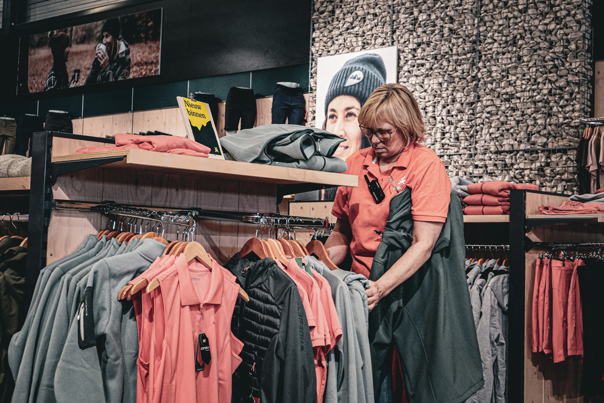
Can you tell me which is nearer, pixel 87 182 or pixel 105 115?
pixel 87 182

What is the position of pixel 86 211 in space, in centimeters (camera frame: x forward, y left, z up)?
(228, 95, -4)

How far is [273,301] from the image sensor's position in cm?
191

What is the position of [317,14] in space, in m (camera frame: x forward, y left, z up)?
(5.86, -0.17, 2.10)

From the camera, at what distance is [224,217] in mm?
2311

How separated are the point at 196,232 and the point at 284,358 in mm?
1029

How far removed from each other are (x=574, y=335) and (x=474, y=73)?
2.63m

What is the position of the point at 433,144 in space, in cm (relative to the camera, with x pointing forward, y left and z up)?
(512, -129, 56)

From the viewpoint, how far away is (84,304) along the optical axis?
5.65 ft

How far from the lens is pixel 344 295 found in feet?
6.80

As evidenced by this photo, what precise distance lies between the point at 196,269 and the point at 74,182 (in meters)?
0.77

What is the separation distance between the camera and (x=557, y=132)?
15.1 feet

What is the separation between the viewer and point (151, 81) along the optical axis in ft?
22.9

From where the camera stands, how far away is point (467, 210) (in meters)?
4.47

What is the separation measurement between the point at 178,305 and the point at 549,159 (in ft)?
13.0

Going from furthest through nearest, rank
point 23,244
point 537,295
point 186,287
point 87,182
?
point 537,295
point 23,244
point 87,182
point 186,287

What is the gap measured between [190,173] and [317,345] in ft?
2.71

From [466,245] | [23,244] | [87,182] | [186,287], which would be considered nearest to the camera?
[186,287]

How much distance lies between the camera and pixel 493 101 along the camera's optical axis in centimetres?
489

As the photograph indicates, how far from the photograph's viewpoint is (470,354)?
2.27 meters

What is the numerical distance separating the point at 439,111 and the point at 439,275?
316cm

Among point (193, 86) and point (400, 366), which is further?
point (193, 86)

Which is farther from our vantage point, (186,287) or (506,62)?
(506,62)
